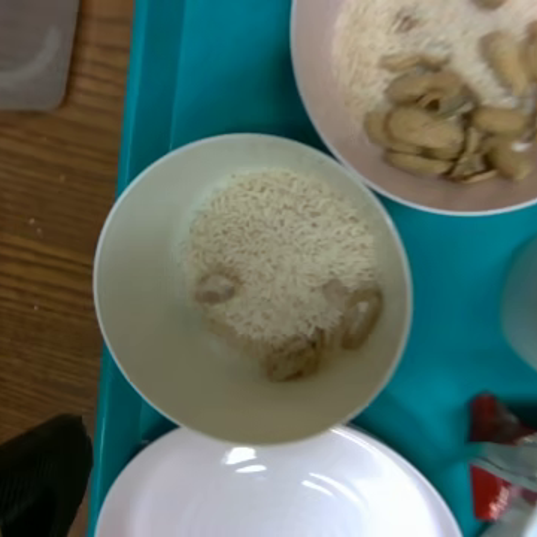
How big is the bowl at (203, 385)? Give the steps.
True span: about 11.9 cm
Opposite edges: (94, 289), (410, 289)
Apparent span = 410 - 94 = 316 px
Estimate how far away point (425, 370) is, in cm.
22.9
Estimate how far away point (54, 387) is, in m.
0.250
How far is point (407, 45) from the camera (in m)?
0.189
